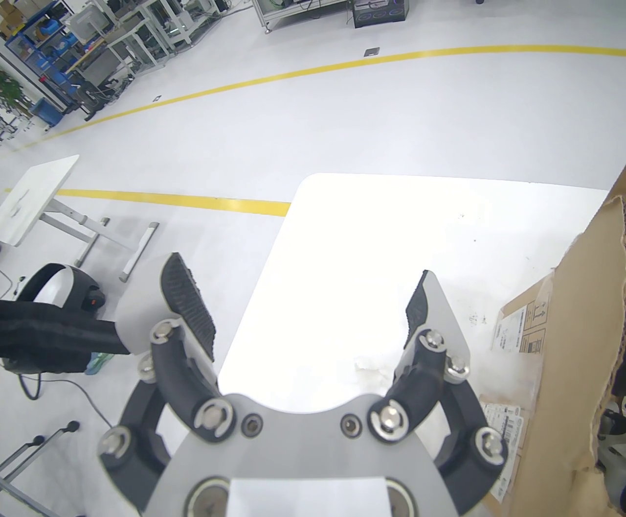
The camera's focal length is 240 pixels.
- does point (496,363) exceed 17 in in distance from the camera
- No.
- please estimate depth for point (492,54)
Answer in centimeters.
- 142.5 cm.
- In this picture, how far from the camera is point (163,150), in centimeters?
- 215.8 cm.
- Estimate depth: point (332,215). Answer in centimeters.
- 51.8 cm.
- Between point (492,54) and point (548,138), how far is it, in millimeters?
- 857 mm.
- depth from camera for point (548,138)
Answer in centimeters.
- 107.3 cm.
